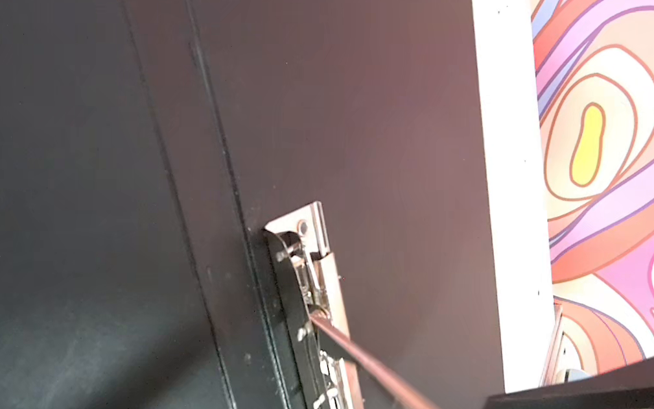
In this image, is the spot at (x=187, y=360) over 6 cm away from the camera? Yes
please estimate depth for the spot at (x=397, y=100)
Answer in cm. 20.9
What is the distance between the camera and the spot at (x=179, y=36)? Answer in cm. 11.3
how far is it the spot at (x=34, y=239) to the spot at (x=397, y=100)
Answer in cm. 16.2
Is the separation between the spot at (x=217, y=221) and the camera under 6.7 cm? No
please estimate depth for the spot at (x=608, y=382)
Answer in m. 0.149
